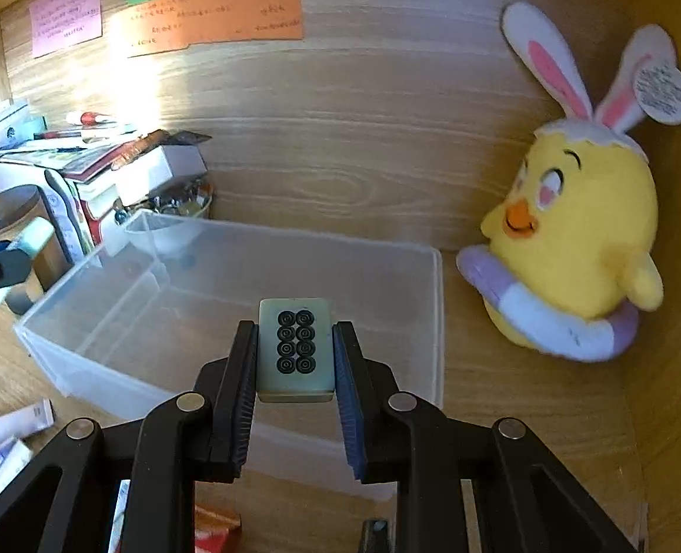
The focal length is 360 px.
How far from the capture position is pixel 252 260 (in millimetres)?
287

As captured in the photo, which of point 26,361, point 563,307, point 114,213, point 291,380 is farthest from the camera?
point 114,213

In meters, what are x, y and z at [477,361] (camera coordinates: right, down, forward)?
(0.109, 0.068, 0.267)

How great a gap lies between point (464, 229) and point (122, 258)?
331mm

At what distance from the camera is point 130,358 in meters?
0.249

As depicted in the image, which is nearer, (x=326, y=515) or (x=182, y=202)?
(x=326, y=515)

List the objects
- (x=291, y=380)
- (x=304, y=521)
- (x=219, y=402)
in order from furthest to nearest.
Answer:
(x=304, y=521)
(x=291, y=380)
(x=219, y=402)

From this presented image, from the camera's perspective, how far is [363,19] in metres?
0.256

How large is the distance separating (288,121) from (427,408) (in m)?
0.315

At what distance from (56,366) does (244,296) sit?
6.71 inches

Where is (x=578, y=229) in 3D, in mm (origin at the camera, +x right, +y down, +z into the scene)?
(153, -25, 193)

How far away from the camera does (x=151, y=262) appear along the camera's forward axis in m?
0.308

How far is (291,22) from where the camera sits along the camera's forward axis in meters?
0.265

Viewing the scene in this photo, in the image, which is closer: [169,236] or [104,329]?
[104,329]

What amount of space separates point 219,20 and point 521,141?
0.310 m

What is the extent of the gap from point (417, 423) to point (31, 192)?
0.362m

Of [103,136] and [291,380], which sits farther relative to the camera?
[103,136]

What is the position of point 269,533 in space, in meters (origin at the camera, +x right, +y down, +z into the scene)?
(-0.034, 0.146, 0.165)

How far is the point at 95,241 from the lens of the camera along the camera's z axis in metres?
0.321

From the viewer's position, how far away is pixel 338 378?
10.0cm

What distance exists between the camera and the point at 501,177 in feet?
1.063

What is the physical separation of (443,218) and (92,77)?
441 millimetres

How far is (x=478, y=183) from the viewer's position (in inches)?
13.11
